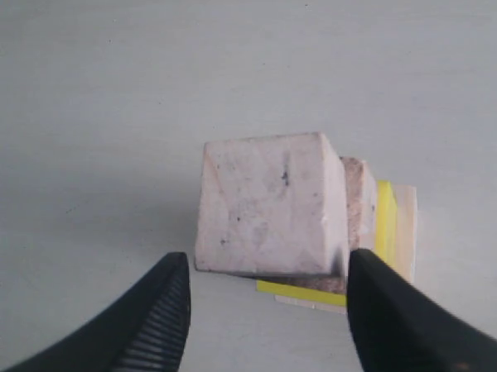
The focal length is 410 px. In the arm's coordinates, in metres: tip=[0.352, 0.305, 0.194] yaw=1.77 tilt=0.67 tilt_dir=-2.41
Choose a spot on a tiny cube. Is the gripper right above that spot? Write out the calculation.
Tiny cube: pixel (269, 203)
Going straight down, the gripper lands at: (268, 281)
Gap right in the image ≈ 0.002 m
Gap up in the image ≈ 0.022 m
Image right, in the arm's axes = (cos(yaw), sin(yaw)) = (cos(1.77), sin(1.77)) = (-0.198, 0.980)
Image up, in the arm's axes = (-sin(yaw), cos(yaw)) = (-0.980, -0.198)
Move = gap right * image right + gap up * image up = 0.002 * (-0.198, 0.980) + 0.022 * (-0.980, -0.198) = (-0.022, -0.002) m
Goal = tip + move = (0.352, 0.305) + (-0.022, -0.002) = (0.330, 0.303) m
Distance to move = sqrt((-0.022)^2 + (-0.002)^2) = 0.022 m
Lined up (within 0.02 m)? 0.022 >= 0.02, so no
